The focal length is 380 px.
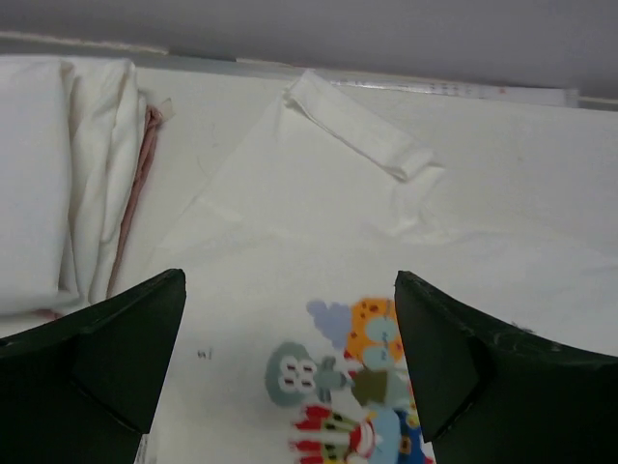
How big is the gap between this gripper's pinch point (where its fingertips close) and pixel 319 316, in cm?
21.6

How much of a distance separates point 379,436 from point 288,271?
0.554ft

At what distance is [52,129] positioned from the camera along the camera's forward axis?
29.5cm

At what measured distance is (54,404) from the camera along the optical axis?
0.240ft

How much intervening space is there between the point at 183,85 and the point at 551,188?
398mm

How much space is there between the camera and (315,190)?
0.380 metres

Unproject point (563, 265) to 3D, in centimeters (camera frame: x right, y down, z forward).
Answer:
(25.8, 2.9, 37.0)

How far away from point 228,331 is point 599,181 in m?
0.405

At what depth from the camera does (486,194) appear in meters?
0.383

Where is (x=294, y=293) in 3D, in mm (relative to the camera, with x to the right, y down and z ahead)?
(-6, 54, 359)

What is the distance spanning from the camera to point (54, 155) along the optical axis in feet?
0.957

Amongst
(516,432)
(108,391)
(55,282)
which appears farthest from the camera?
(55,282)

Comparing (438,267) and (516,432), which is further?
(438,267)

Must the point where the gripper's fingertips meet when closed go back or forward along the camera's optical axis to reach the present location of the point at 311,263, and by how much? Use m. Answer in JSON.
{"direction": "forward", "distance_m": 0.216}

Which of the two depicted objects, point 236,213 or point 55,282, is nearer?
point 55,282

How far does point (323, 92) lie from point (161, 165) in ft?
0.604

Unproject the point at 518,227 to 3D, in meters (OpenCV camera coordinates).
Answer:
(0.217, -0.008, 0.377)

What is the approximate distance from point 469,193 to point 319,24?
0.742ft

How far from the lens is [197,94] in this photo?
0.398 meters

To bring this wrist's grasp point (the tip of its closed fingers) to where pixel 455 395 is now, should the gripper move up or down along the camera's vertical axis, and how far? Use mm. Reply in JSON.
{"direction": "down", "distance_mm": 22}

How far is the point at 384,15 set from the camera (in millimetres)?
352

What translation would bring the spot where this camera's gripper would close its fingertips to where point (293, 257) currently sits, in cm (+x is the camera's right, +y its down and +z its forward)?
(-0.3, 0.4, 21.7)

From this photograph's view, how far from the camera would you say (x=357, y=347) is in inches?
13.81

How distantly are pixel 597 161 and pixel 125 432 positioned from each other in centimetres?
47.9

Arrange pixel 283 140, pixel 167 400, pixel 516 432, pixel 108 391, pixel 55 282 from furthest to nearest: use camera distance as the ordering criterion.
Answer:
pixel 283 140
pixel 167 400
pixel 55 282
pixel 108 391
pixel 516 432

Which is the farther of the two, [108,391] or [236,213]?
[236,213]

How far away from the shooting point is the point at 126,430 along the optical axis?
102 mm
